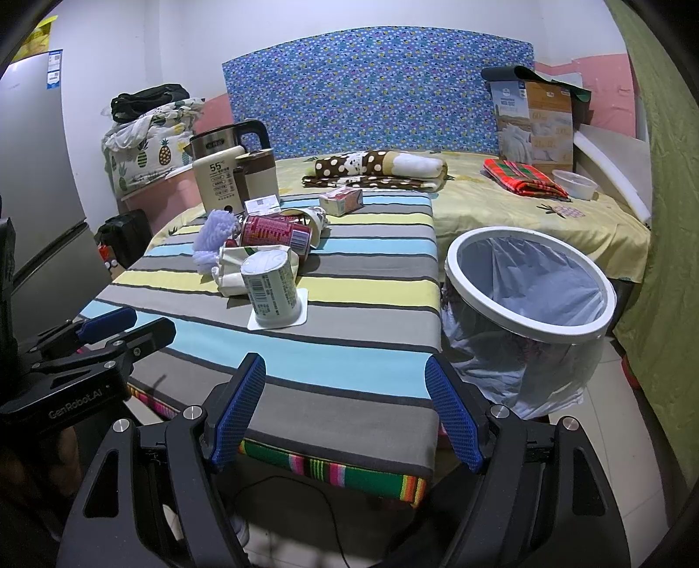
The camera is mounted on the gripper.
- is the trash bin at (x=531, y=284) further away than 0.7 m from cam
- no
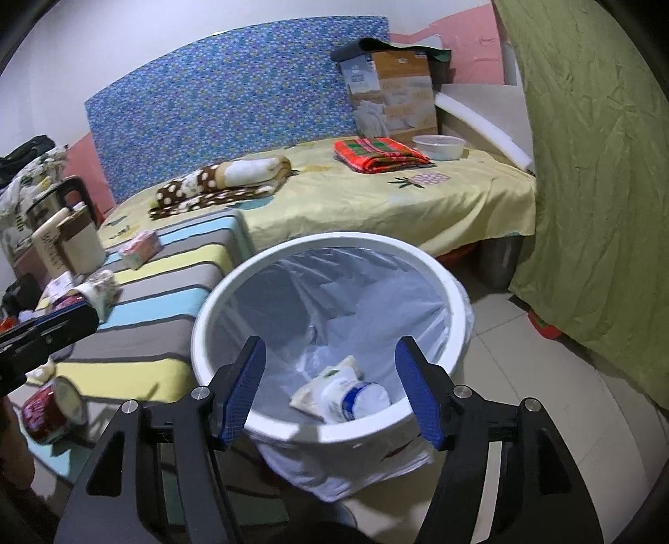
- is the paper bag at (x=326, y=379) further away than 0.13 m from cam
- yes
